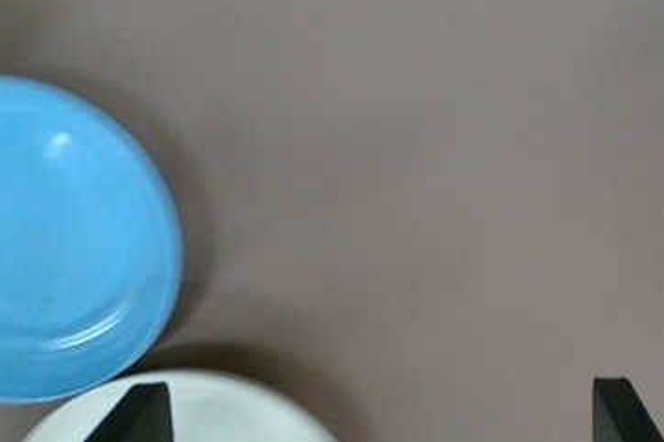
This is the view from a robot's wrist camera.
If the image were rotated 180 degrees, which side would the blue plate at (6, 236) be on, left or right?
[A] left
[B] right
B
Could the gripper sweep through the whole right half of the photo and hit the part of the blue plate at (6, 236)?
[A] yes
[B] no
B
